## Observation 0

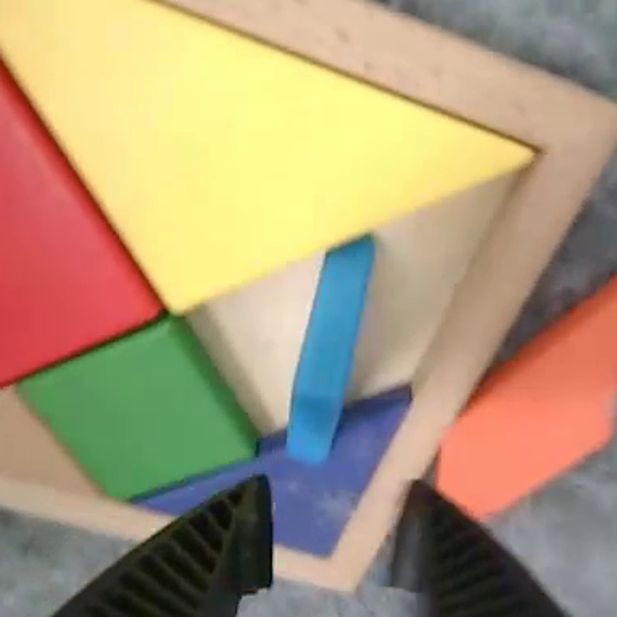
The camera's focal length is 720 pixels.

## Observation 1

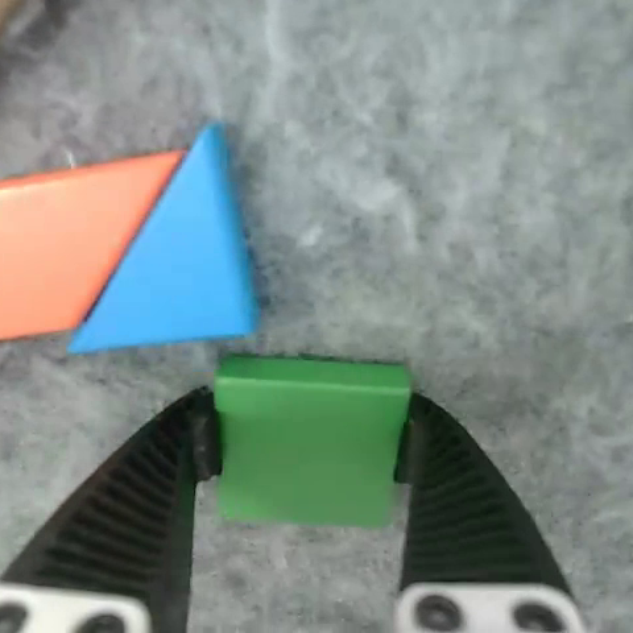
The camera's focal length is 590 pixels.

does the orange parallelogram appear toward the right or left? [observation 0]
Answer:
right
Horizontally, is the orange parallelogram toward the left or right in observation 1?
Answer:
left
